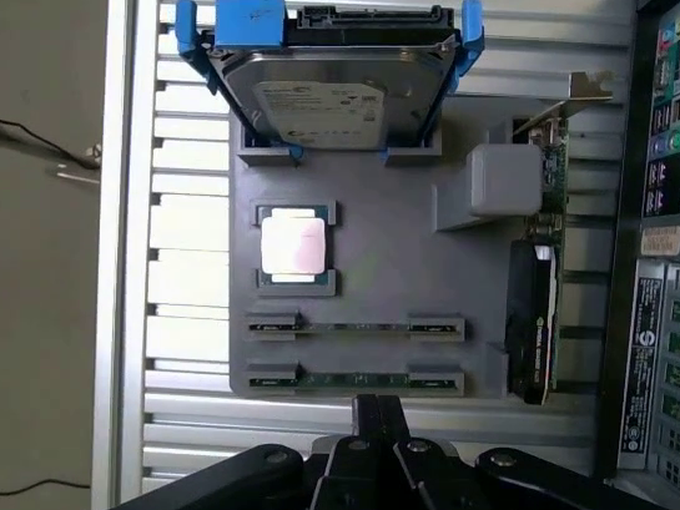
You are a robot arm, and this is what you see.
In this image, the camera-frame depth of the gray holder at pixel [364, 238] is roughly 34 centimeters.
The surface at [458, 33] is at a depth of 19 centimeters.
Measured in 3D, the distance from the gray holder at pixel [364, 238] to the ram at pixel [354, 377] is 10 centimeters.
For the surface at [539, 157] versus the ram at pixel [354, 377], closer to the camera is the surface at [539, 157].
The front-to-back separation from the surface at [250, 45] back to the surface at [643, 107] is 14 centimeters.
